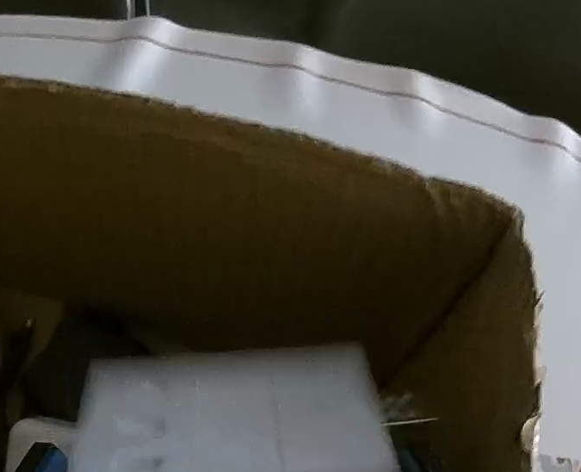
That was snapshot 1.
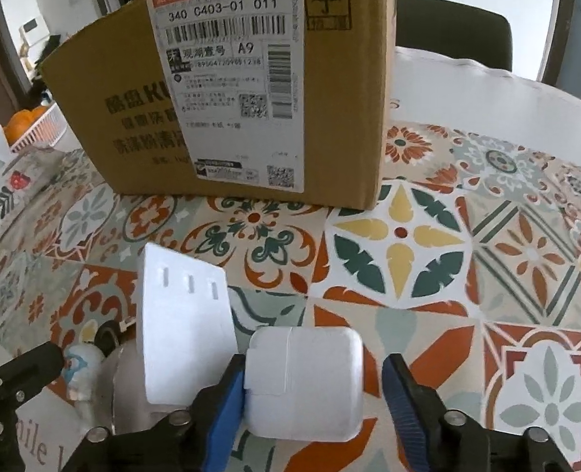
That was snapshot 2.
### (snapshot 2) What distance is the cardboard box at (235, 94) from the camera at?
about 5.3 inches

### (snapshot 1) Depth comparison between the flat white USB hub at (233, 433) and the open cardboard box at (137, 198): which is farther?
the open cardboard box

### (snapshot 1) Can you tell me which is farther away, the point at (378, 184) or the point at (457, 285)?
the point at (457, 285)

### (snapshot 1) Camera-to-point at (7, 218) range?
about 7.6 inches

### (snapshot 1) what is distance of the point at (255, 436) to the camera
about 4.3 inches

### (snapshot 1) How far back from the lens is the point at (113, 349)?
about 8.6 inches

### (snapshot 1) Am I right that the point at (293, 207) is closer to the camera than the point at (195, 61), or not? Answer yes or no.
yes

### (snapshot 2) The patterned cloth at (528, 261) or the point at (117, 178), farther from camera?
the point at (117, 178)

